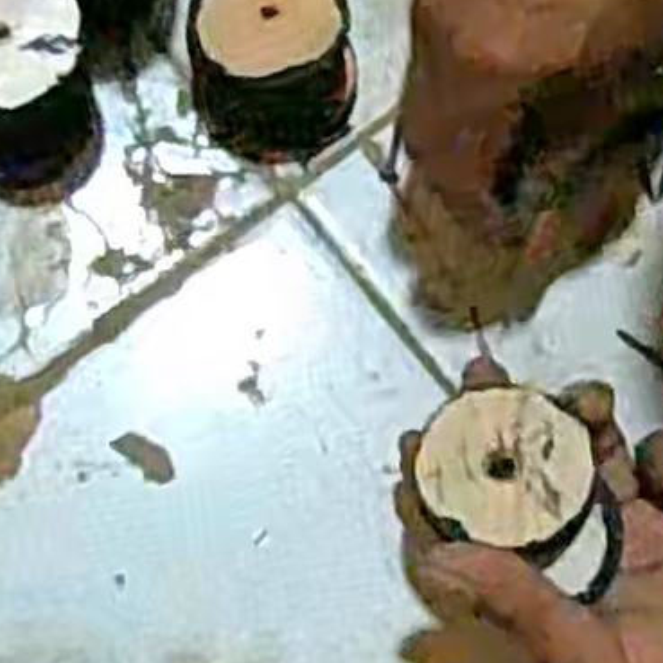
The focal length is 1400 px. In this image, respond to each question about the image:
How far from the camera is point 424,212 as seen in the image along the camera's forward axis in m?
0.49

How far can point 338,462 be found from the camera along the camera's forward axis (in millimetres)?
467

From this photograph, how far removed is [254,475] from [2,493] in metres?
0.08

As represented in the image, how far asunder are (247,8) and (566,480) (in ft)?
0.59

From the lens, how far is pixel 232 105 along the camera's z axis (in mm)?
494

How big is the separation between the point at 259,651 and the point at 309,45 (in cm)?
19.7

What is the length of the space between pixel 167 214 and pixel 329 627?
151 millimetres

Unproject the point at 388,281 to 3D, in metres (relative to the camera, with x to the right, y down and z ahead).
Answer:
(0.020, -0.017, 0.482)

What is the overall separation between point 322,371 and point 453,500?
0.308ft

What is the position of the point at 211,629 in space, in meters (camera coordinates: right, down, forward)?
(-0.040, 0.098, 0.456)

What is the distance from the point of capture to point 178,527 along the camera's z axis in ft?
1.51

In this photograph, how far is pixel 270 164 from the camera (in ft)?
1.61

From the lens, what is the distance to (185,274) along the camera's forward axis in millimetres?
479

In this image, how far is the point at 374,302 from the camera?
1.571 ft

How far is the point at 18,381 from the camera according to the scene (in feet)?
1.53

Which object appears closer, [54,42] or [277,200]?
[54,42]

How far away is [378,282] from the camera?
0.48 meters

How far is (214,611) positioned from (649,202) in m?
0.21

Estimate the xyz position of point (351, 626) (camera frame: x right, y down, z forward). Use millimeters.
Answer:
(6, 97, 460)
